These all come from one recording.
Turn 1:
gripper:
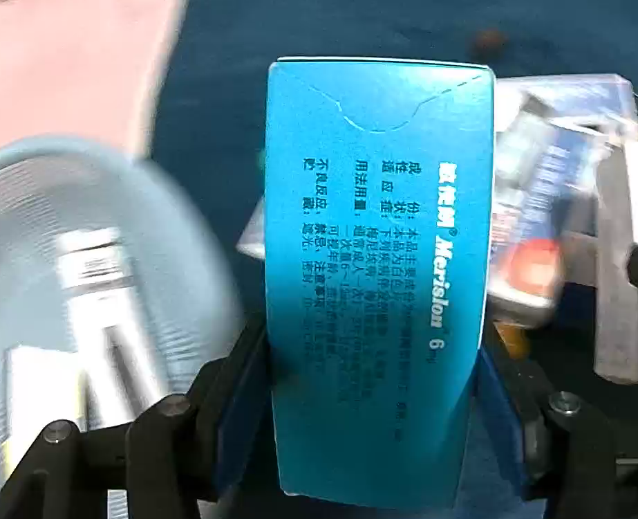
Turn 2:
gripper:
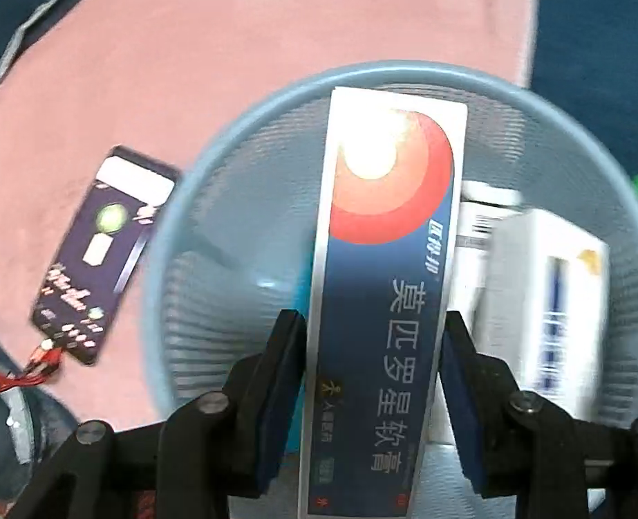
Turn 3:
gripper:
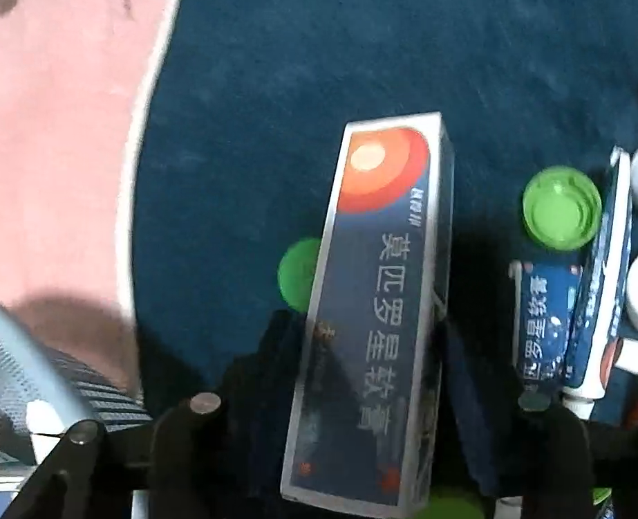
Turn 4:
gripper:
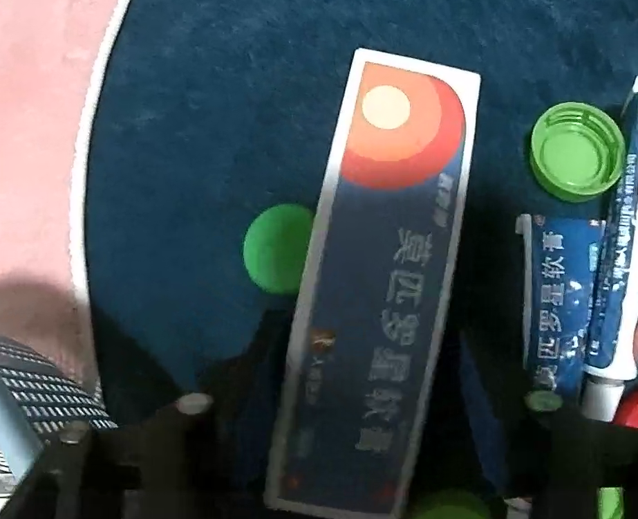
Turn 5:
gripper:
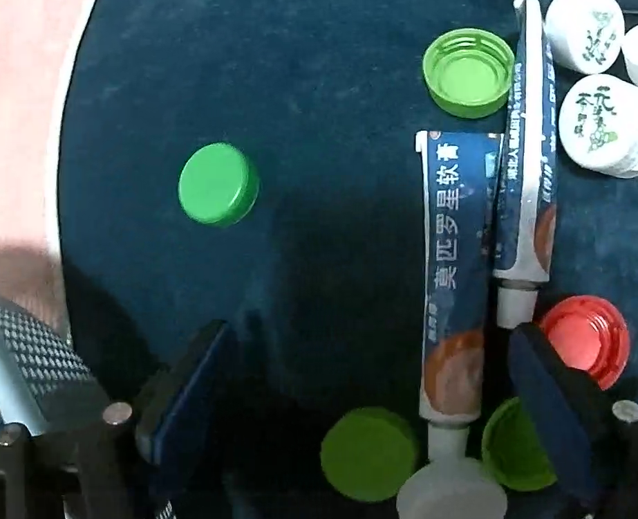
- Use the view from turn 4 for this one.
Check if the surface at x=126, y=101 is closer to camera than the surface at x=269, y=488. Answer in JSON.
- {"result": false}
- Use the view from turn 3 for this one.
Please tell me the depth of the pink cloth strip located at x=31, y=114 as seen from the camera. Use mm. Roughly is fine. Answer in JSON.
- {"result_mm": 245}
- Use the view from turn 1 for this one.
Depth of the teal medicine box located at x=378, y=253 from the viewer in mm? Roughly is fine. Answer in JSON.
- {"result_mm": 103}
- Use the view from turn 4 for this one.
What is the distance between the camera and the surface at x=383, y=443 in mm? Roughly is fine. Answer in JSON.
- {"result_mm": 98}
